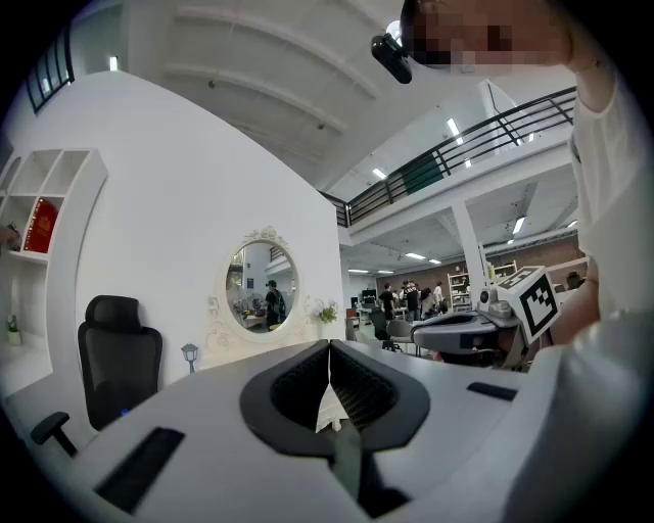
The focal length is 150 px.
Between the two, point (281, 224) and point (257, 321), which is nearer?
point (257, 321)

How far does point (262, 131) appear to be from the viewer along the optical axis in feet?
10.974

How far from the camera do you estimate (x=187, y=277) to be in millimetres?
635

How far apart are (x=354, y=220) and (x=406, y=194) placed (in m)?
1.371

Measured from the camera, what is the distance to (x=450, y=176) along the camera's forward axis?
203.6 cm

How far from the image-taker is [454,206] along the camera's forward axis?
2.000 m

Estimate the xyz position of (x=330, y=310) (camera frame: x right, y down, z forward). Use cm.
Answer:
(2.5, 33.3, 102.5)

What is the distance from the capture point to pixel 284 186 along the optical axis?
1181mm

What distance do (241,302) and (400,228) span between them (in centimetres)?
311.6

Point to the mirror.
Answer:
[263,286]

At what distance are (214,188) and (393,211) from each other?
9.965 feet

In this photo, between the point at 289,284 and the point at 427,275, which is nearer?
the point at 289,284

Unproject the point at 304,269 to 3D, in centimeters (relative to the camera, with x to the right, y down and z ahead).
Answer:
(-16.4, 5.6, 109.7)

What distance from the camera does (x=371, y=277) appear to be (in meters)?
5.650

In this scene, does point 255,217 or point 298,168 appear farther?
point 298,168

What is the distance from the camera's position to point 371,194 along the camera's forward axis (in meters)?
3.597

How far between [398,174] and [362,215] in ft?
4.140

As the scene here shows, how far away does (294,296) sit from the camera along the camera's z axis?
102.9 cm
